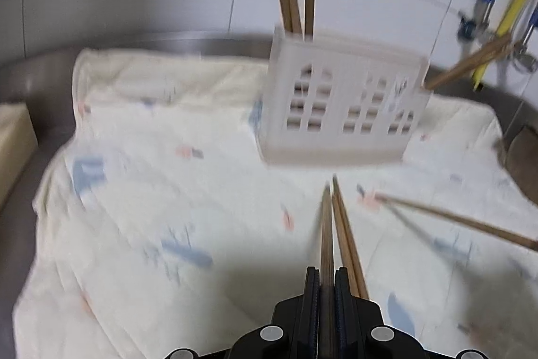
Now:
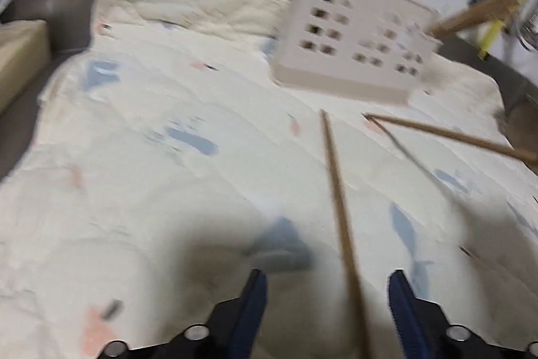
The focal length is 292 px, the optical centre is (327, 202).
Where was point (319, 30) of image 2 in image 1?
[304, 106]
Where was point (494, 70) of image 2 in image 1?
[490, 97]
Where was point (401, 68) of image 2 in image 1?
[393, 128]
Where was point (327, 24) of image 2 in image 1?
[311, 98]
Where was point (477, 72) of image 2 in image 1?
[473, 104]
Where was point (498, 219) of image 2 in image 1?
[500, 280]
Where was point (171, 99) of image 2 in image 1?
[162, 200]
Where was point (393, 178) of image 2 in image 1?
[390, 263]
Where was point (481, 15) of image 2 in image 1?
[472, 61]
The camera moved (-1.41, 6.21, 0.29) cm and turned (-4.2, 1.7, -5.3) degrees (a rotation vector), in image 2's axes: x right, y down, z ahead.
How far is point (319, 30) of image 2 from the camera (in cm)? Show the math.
Match in image 1: (304, 106)
Lens distortion: too large to triangulate
Estimated depth ≈ 26.9 cm
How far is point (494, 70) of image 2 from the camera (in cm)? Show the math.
Match in image 1: (490, 97)
Lens distortion: too large to triangulate
Estimated depth ≈ 50.8 cm
